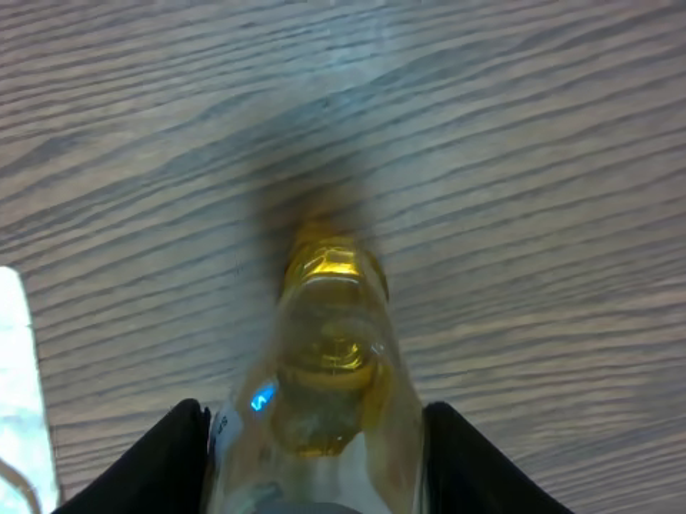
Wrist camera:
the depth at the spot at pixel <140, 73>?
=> around 0.183 meters
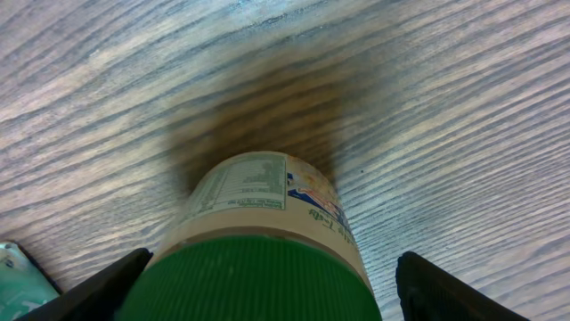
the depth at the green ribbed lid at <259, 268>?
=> around 0.062 meters
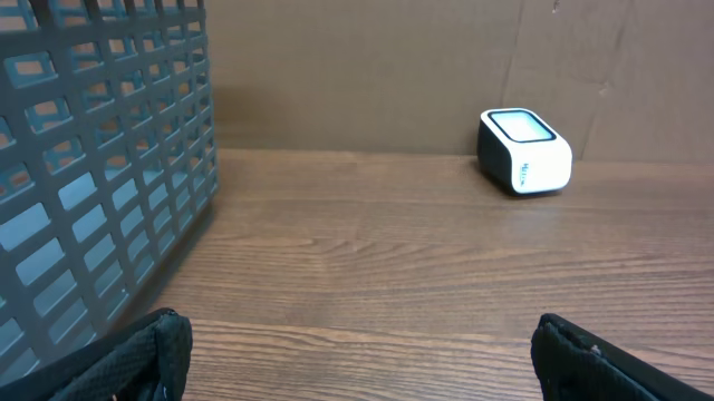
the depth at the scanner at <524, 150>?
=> around 0.460 meters
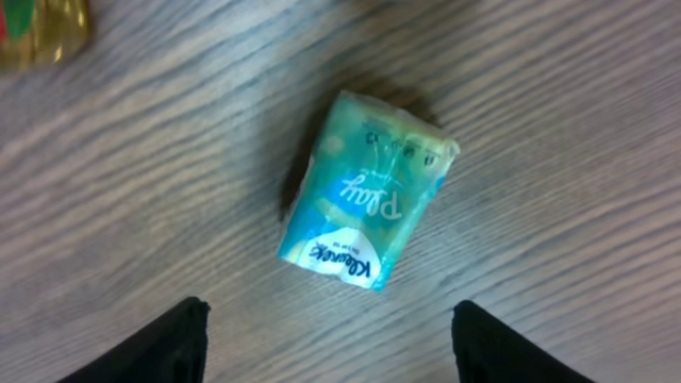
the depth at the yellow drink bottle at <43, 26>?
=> around 0.131 meters
